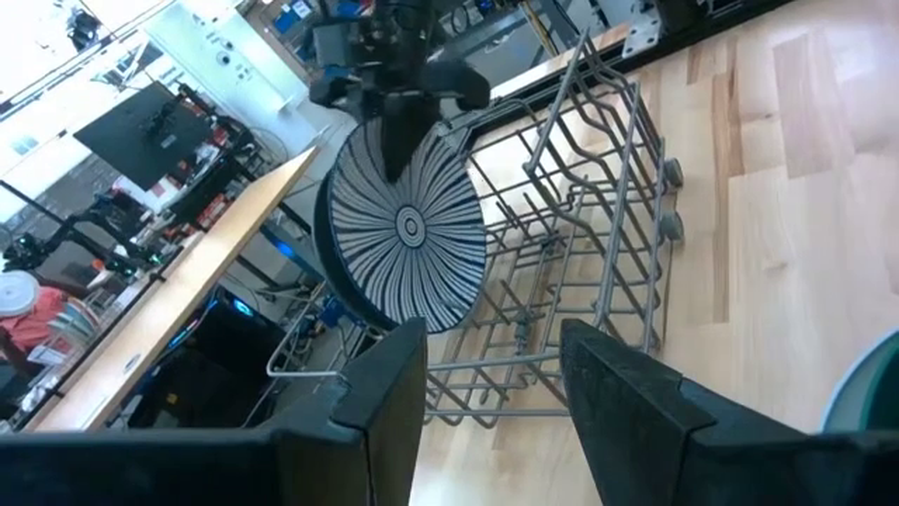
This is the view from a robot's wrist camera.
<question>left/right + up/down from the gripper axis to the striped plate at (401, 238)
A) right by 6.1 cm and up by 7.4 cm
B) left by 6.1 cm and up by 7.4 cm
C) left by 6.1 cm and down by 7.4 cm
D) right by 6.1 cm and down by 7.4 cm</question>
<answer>C</answer>
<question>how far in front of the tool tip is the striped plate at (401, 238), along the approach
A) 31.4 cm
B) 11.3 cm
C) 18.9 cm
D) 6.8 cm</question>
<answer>A</answer>
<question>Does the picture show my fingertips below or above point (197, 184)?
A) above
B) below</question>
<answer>B</answer>
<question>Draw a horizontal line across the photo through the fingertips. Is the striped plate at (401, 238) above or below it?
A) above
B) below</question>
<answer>A</answer>
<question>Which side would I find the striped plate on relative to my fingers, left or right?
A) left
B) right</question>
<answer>A</answer>
